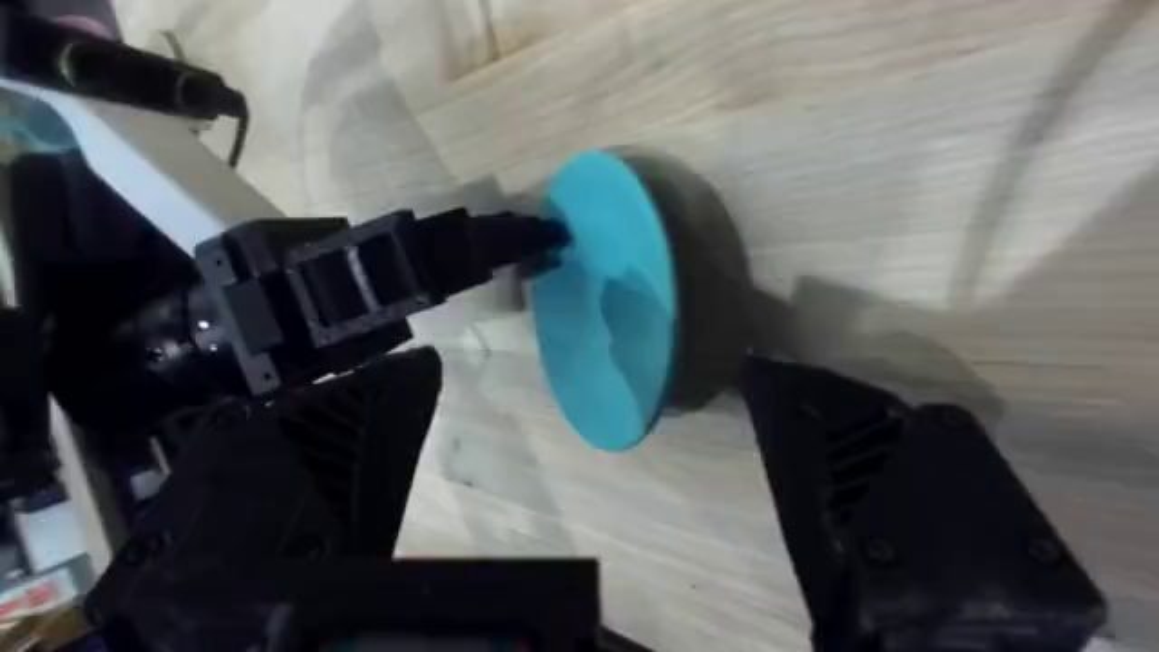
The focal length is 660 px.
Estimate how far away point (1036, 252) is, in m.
0.166
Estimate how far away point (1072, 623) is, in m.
0.102
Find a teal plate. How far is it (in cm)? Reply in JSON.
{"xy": [605, 296], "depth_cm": 25.2}
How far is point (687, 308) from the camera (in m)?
0.253
